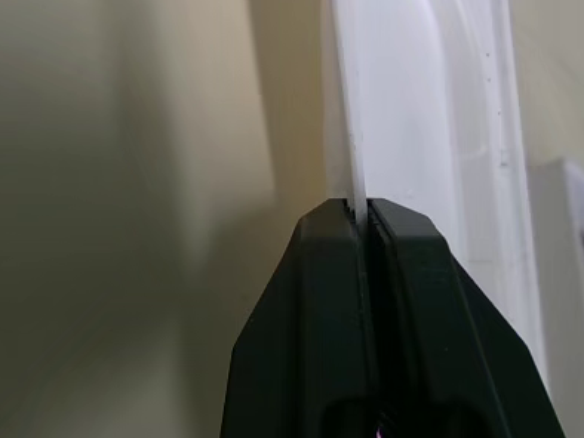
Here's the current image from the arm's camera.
Q1. camera to point (125, 138) distance pls
Use a full sentence.
A1. Judging by eye, point (125, 138) is 0.107 meters from the camera.

Q2. How much farther from the camera is point (411, 73) than point (264, 156)? Use a full sentence.
A2. From the viewpoint, point (411, 73) is farther than point (264, 156) by approximately 0.025 meters.

Q3. Compare the depth of point (171, 354) and point (406, 58). Which is farther? Use a full sentence.
A3. Out of point (171, 354) and point (406, 58), the one further from the camera is point (406, 58).

Q4. Estimate the true distance between point (264, 156) and point (77, 246). Use a full sentence.
A4. Measured point to point, point (264, 156) and point (77, 246) are 0.050 meters apart.

Q5. distance camera point (77, 246)
Use a full sentence.
A5. Relative to the camera, point (77, 246) sits at a depth of 0.096 meters.

